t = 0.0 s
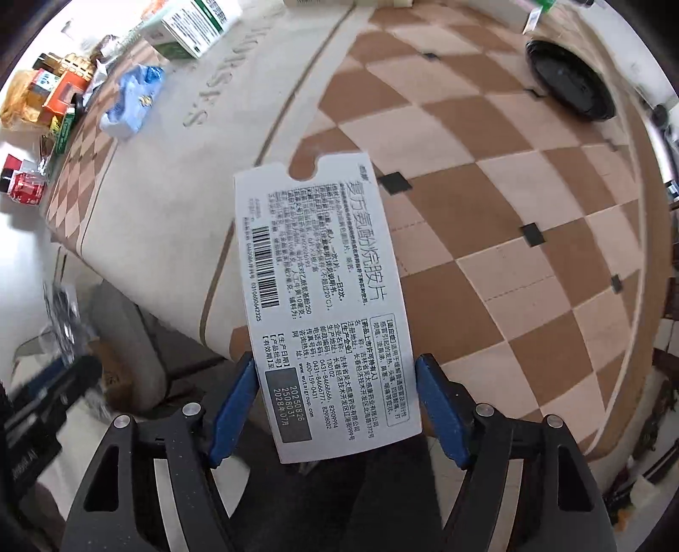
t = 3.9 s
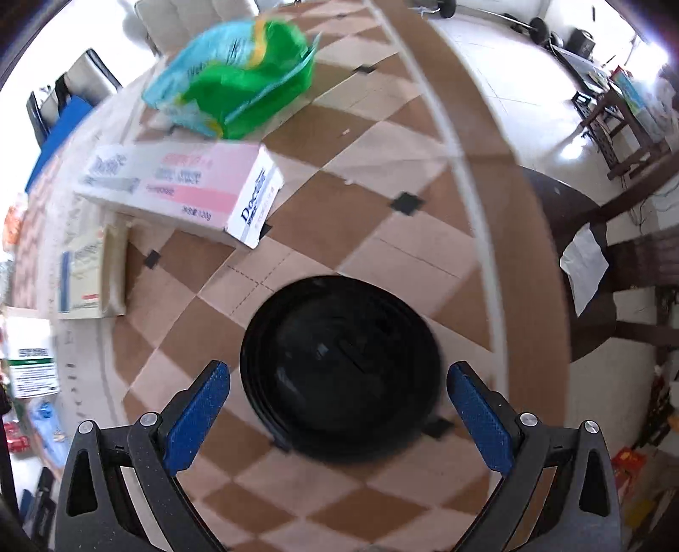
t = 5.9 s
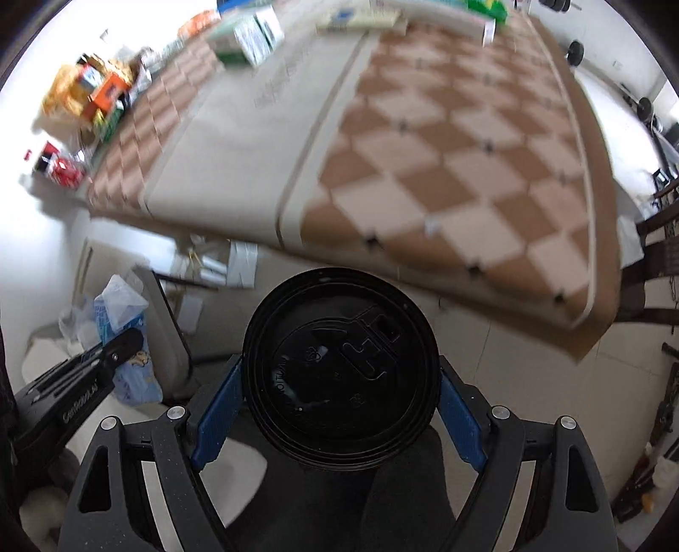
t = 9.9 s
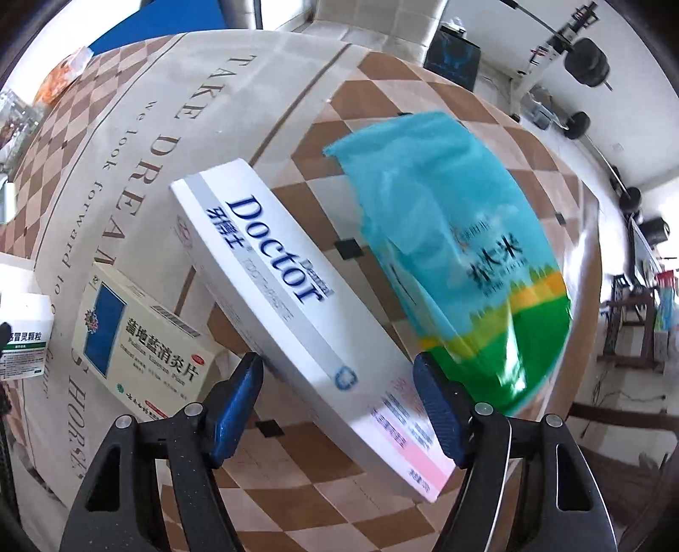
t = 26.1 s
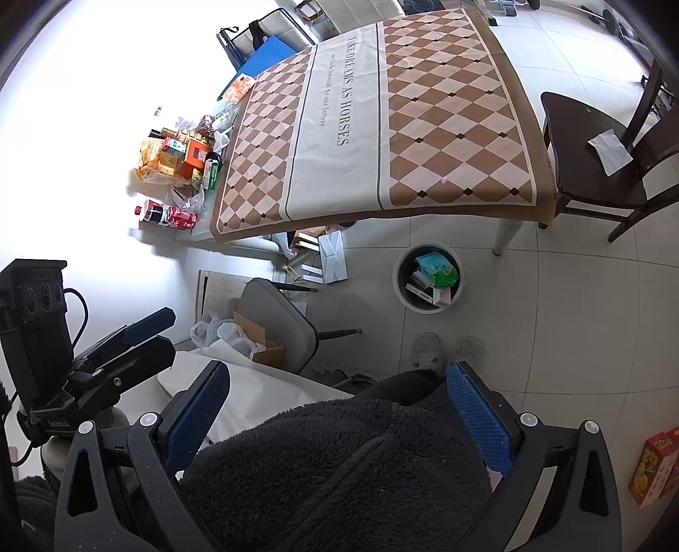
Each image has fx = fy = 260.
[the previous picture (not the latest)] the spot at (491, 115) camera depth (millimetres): 198
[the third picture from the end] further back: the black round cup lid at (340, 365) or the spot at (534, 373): spot at (534, 373)
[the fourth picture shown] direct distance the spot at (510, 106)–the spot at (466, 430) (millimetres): 1799
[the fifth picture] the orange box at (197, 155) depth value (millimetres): 808
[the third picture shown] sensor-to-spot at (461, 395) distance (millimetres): 89
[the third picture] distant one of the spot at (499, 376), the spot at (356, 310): spot at (499, 376)
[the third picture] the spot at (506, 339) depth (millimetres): 752
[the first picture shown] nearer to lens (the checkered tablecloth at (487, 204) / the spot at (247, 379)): spot at (247, 379)
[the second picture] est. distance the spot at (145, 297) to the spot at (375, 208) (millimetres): 188
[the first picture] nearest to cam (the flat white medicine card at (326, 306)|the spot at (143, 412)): flat white medicine card at (326, 306)
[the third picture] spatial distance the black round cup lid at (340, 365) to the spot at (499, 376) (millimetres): 884
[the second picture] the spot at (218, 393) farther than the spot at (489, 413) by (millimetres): 25
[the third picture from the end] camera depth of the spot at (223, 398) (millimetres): 90
